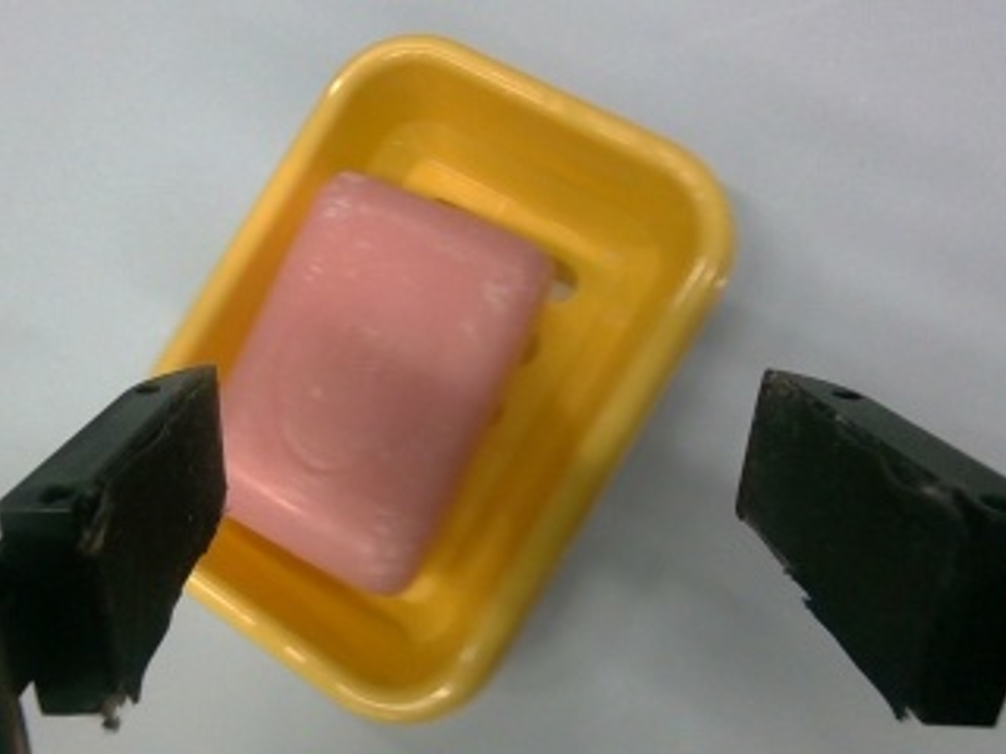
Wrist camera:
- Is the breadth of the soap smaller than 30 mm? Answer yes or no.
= No
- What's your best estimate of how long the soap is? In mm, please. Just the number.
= 77
